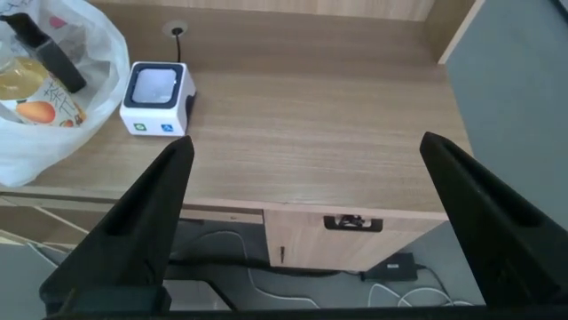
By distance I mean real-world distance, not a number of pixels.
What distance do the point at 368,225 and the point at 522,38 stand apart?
2132mm

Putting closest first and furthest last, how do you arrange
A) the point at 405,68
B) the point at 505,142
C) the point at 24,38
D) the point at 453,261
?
the point at 24,38, the point at 405,68, the point at 453,261, the point at 505,142

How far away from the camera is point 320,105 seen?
1.792 feet

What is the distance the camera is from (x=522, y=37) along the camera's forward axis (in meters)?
1.86

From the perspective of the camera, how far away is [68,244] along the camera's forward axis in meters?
1.05

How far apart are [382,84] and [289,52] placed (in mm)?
204

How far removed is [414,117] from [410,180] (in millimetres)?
133

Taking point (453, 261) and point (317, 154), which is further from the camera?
point (453, 261)

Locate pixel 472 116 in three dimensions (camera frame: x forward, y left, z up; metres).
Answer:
(1.504, -0.993, 0.220)

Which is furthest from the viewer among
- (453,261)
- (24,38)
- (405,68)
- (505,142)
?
(505,142)

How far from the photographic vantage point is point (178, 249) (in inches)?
42.51

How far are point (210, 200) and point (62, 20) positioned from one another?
0.47m

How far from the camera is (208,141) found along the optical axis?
493 mm

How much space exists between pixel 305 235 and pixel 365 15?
51.9 cm

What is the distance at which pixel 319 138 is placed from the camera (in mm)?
509

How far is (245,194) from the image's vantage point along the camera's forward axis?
17.66 inches

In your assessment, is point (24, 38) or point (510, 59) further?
point (510, 59)

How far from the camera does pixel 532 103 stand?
1573 millimetres

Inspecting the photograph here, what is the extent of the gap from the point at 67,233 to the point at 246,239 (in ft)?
2.06

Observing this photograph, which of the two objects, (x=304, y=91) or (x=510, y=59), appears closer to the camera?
(x=304, y=91)

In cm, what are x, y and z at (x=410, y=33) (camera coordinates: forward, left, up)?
(66.5, -29.5, 29.0)

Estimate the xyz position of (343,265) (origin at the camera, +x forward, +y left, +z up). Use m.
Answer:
(0.908, -0.193, -0.333)

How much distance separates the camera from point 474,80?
164.2cm
